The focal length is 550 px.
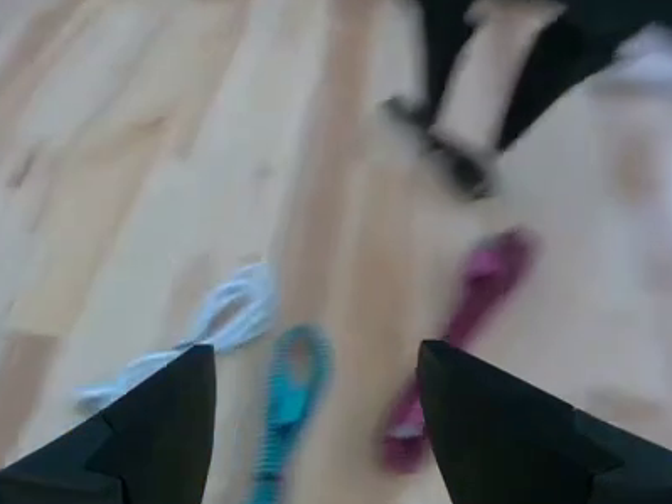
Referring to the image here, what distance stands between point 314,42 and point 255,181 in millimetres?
184

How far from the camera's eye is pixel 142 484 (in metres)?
0.060

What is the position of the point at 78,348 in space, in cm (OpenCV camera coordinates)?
(-13.3, 4.9, 26.5)

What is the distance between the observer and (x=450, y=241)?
35.2 cm

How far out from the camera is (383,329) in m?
0.303

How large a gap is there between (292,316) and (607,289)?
19.0 centimetres

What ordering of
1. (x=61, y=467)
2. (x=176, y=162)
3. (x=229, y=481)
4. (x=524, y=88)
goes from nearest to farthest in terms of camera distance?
(x=61, y=467)
(x=229, y=481)
(x=524, y=88)
(x=176, y=162)

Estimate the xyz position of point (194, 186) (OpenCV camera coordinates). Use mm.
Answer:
(-93, -43, 352)

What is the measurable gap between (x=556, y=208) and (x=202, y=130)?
24.9 centimetres

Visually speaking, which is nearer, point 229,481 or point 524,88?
point 229,481

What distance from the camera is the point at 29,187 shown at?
32.9 cm

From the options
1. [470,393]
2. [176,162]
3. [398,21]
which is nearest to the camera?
[470,393]

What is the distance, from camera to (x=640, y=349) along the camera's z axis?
0.320m

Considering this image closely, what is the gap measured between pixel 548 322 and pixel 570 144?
0.569 ft

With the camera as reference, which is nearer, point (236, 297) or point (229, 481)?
point (229, 481)

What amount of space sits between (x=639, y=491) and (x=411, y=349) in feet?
0.802

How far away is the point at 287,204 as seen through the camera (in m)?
0.352

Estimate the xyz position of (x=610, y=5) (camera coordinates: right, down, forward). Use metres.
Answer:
(0.111, -0.101, 0.242)

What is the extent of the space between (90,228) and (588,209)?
0.325 m

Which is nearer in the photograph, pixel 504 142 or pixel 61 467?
pixel 61 467

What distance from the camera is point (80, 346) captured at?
0.266 metres

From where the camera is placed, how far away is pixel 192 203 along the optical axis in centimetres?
34.1

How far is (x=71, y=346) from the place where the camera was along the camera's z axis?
0.265m
